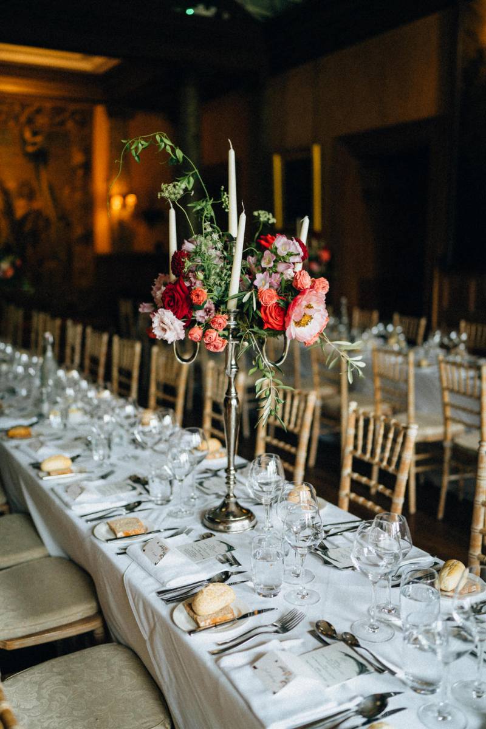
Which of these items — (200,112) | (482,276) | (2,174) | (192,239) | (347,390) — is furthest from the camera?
(2,174)

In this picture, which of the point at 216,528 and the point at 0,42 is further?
the point at 0,42

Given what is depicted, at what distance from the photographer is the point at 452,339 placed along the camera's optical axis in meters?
5.38

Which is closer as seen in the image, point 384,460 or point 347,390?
point 384,460

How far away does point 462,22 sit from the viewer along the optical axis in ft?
20.1

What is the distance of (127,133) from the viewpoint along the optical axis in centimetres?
1098

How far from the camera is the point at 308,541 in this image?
1.67 meters

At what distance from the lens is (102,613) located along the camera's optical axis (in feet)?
7.09

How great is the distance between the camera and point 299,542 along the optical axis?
65.4 inches

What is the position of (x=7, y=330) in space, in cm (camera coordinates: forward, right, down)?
(954, -342, -50)

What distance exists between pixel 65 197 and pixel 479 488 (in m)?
9.88

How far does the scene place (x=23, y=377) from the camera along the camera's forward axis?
4.05 metres

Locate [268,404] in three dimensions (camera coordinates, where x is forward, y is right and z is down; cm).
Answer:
(181, 7, 11)

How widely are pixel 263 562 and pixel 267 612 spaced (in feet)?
0.39

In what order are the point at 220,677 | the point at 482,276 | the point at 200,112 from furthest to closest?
the point at 200,112 → the point at 482,276 → the point at 220,677

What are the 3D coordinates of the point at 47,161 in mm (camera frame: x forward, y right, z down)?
(10422, -3104, -3230)

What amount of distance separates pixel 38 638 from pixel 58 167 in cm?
968

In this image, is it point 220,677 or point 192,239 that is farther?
point 192,239

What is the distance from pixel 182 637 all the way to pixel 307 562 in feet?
1.57

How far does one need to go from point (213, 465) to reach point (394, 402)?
8.16 ft

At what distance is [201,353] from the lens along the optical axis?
21.0 ft

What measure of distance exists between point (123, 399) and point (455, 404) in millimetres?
2101

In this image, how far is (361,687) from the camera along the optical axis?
1.28 meters
